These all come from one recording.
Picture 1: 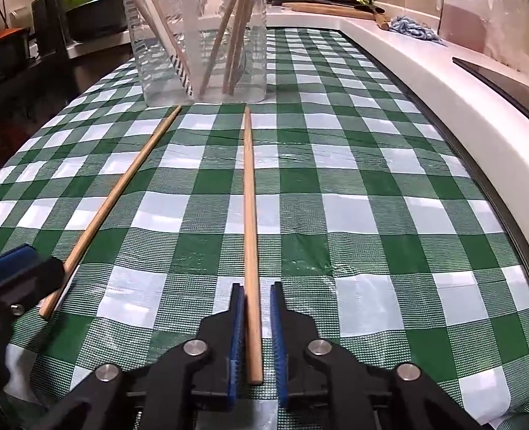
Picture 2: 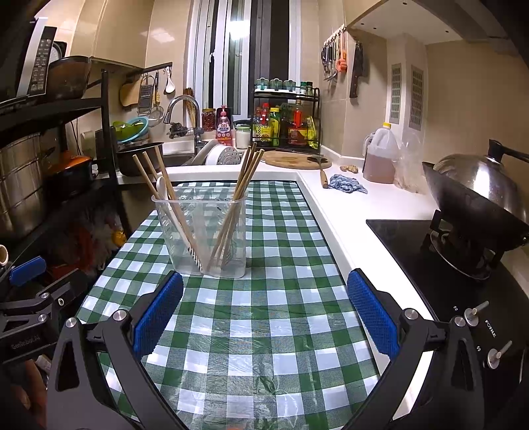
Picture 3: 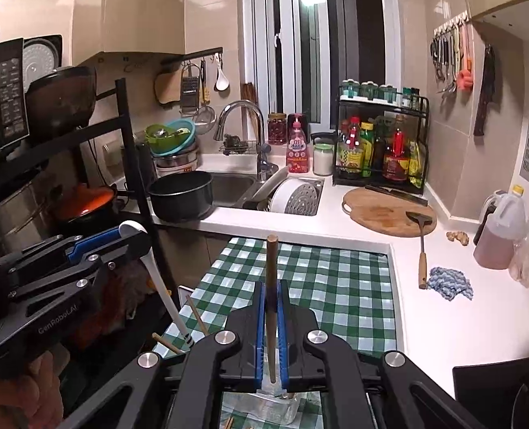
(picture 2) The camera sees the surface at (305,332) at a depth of 25cm.
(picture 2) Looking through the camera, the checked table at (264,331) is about 26cm away.
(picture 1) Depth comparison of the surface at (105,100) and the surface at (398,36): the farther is the surface at (398,36).
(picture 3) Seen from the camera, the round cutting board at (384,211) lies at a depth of 77cm.
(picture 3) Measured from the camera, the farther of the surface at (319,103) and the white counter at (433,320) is the surface at (319,103).
